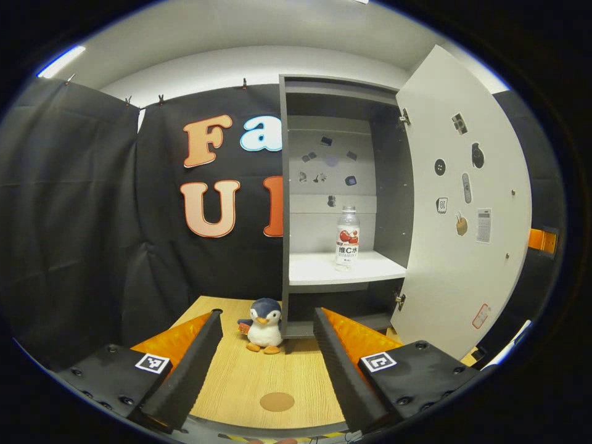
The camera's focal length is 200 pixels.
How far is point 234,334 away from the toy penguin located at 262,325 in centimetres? 19.1 centimetres
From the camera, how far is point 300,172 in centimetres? 72.2 centimetres
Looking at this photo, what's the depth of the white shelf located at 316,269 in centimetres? 54.6 centimetres
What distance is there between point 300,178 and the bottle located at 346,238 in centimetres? 33.4 centimetres
